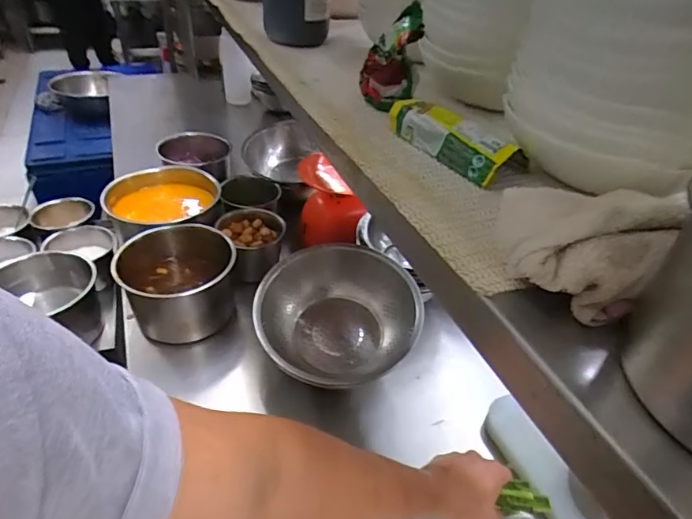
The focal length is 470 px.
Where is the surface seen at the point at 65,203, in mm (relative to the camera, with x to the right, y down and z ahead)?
(-592, -117, 994)

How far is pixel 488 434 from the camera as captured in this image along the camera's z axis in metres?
0.66

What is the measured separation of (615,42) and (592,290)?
0.484 feet

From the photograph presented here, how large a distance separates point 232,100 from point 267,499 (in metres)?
1.44

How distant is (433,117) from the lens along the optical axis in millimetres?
381

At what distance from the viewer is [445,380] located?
722mm

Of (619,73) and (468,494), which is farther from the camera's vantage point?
(468,494)

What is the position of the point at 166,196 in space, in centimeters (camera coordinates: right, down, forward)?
(-36.1, -12.8, 94.8)

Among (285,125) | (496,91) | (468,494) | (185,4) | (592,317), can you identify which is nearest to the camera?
(592,317)

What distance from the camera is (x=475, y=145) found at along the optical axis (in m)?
0.35

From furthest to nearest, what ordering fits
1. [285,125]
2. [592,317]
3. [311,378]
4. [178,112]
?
[178,112] > [285,125] > [311,378] > [592,317]

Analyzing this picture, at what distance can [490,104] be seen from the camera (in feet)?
1.57

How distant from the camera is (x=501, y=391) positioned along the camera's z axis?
0.69 meters

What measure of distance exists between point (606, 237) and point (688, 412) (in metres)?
0.09

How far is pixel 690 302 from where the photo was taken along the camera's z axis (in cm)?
19.7

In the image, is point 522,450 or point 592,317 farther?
point 522,450

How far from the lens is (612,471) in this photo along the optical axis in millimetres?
217

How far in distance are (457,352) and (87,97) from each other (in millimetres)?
1769

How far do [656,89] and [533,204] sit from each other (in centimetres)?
10.3

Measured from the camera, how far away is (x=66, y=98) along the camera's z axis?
1.92 metres

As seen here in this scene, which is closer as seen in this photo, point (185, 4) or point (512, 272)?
point (512, 272)

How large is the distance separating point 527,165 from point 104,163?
5.727 ft

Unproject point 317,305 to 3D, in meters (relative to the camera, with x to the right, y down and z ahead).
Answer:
(-0.045, 0.073, 0.748)
